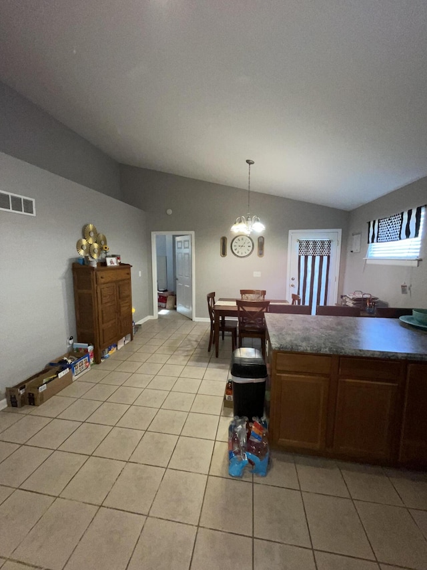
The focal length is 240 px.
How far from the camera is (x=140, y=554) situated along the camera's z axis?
121cm

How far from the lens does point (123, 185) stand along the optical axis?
5312mm

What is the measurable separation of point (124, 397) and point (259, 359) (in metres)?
1.53

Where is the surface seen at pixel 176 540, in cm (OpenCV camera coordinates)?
(-20, 135, 127)

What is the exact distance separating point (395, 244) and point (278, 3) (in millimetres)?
2932

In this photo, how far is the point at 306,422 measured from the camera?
171 centimetres

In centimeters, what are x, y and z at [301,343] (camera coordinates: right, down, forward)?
(60, 40, 166)

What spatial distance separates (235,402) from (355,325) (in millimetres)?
1228

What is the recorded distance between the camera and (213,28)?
1.40 meters

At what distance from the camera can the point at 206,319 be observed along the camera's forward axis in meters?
5.45

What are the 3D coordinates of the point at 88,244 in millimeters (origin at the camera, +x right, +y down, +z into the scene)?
(-1857, -594, 3580)

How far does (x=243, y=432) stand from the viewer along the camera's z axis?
1790 millimetres

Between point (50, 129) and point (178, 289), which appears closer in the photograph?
point (50, 129)

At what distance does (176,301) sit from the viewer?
6555mm

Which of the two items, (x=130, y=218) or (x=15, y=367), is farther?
(x=130, y=218)

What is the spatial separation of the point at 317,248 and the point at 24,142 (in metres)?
5.00

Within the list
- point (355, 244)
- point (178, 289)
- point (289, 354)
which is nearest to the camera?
point (289, 354)

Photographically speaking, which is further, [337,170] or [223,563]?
[337,170]

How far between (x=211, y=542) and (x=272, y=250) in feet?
14.8

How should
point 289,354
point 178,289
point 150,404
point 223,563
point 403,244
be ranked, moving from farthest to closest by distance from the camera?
point 178,289, point 403,244, point 150,404, point 289,354, point 223,563

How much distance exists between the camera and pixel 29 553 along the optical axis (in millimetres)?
1217

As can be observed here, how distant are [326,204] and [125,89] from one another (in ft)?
12.6

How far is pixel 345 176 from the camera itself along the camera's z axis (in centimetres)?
307
